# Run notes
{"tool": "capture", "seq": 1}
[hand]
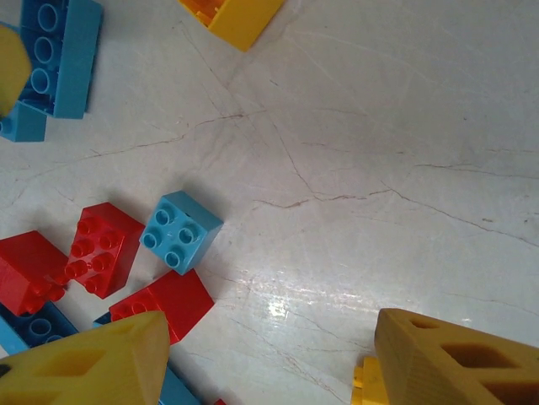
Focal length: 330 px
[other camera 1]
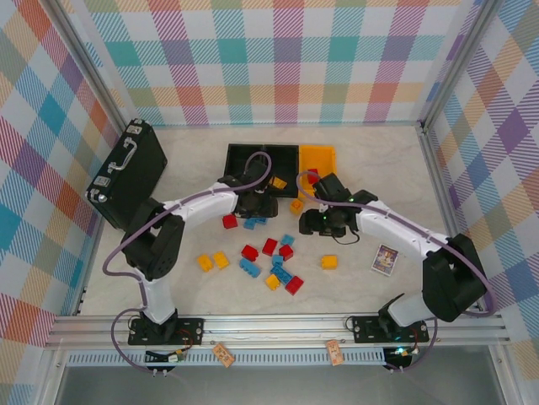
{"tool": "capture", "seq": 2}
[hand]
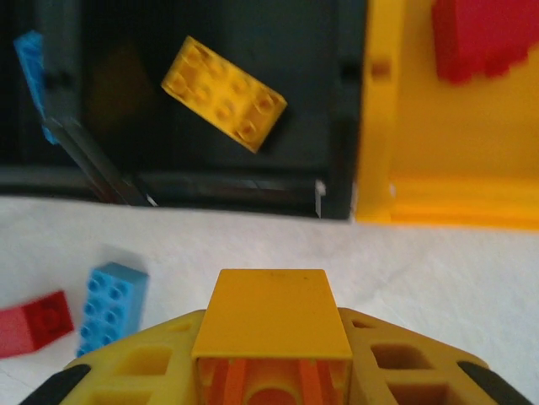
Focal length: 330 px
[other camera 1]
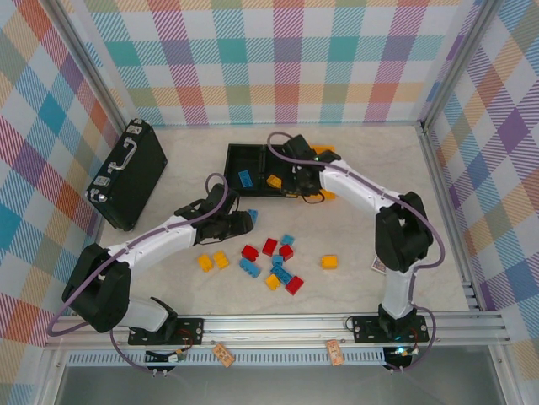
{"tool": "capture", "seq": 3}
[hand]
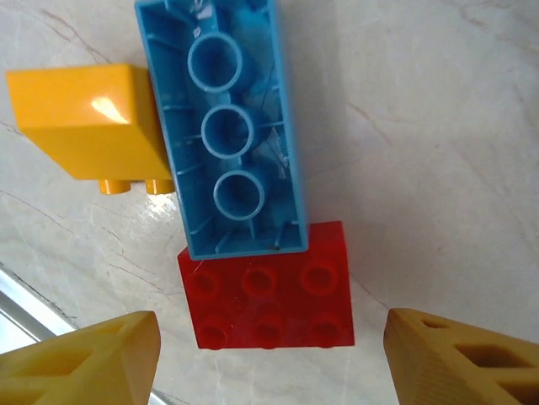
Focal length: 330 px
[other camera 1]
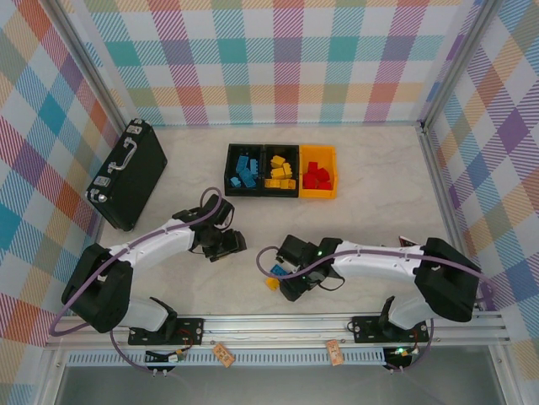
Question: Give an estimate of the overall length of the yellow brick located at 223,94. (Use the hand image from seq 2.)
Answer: around 64mm

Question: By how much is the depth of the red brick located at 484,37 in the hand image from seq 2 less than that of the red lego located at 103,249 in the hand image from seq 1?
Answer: 52mm

